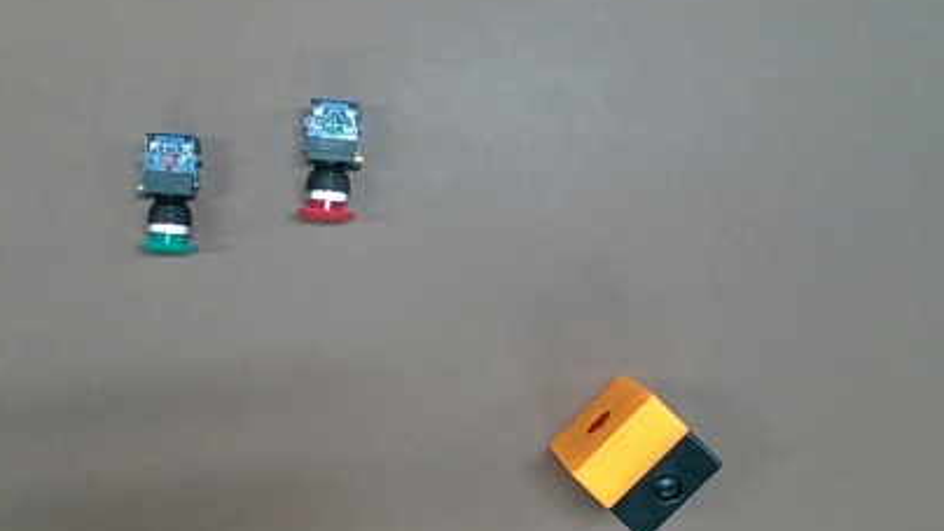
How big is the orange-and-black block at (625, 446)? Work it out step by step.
Actual span ≈ 9.0 cm
Edge pixels: (586, 407), (683, 504)
Apparent span = √((683 − 586)² + (504 − 407)²) = 137 px
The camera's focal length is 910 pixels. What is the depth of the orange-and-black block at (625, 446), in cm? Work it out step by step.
Depth = focal length × actual span / apparent span = 910 × 9.0 / 137 = 59.8 cm
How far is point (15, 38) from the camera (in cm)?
61.2
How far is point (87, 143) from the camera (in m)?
0.619
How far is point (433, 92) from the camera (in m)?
0.614
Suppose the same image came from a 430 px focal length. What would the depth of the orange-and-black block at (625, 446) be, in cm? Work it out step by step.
Depth = focal length × actual span / apparent span = 430 × 9.0 / 137 = 28.2 cm
